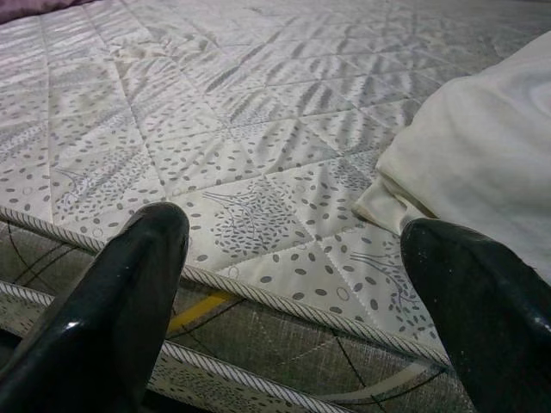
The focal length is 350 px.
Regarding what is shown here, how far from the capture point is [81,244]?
11.37 inches

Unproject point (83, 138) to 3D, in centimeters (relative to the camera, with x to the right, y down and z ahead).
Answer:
(-22.8, -8.0, 41.0)

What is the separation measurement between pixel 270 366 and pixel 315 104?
36.4 centimetres

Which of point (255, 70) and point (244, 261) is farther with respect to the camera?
point (255, 70)

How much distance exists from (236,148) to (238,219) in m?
0.12

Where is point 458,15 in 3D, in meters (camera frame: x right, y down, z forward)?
(0.507, -0.532, 0.972)

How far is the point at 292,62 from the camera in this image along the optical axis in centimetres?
62.6

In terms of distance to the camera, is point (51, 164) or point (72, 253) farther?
point (51, 164)

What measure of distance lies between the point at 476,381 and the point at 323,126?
41.2 centimetres

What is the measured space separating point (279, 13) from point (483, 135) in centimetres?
78.4

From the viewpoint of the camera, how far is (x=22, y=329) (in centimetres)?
40.2

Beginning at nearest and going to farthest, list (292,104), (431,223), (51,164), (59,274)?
(431,223) → (59,274) → (51,164) → (292,104)

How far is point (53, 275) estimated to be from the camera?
11.89 inches

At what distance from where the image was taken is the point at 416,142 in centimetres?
29.8

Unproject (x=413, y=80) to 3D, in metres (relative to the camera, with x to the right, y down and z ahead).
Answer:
(0.235, -0.216, 0.598)

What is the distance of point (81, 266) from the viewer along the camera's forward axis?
0.955 feet

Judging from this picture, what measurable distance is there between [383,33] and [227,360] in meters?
0.79

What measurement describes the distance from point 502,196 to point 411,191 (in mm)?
74

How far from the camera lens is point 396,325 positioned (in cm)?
25.1

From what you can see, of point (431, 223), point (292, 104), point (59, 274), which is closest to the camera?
point (431, 223)

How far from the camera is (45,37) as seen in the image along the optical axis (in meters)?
0.68

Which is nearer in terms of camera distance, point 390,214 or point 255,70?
point 390,214

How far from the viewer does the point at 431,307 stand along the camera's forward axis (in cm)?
8.5
